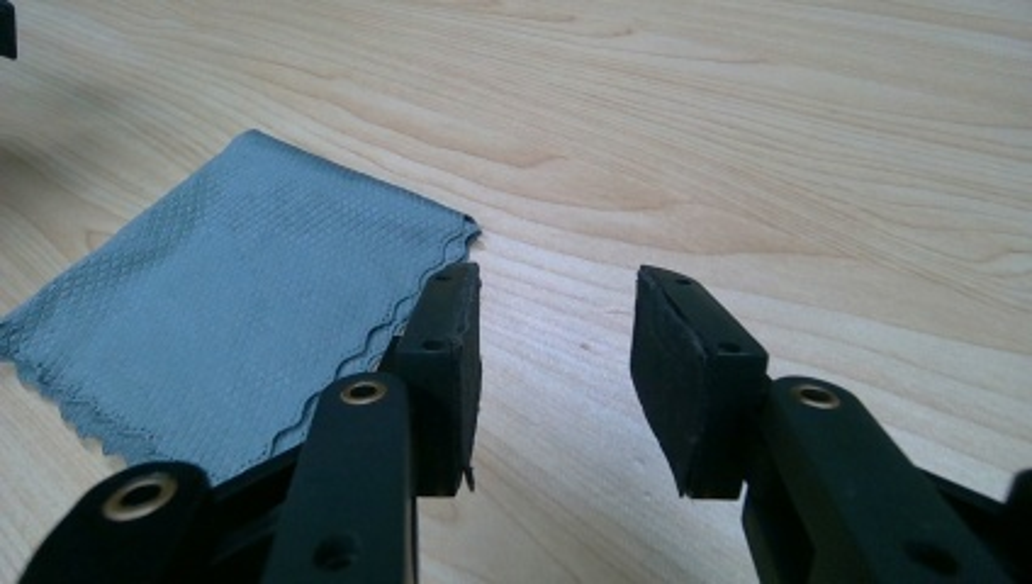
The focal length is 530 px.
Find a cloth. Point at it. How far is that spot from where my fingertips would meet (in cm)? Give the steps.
Where the fingertips would meet: pixel (557, 322), depth ≈ 11.2 cm
Cloth: pixel (232, 293), depth ≈ 18.8 cm
Ahead = object depth − fingertip depth = 18.8 − 11.2 = 7.6 cm
Right of the fingertips ≈ -10.9 cm
Down from the fingertips ≈ -0.6 cm
Distance = √(ahead² + right² + down²) = √(7.6² + (-10.9)² + (-0.6)²) = 13.3 cm
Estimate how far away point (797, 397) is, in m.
0.07
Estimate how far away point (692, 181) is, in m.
0.20
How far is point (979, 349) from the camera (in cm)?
14.8
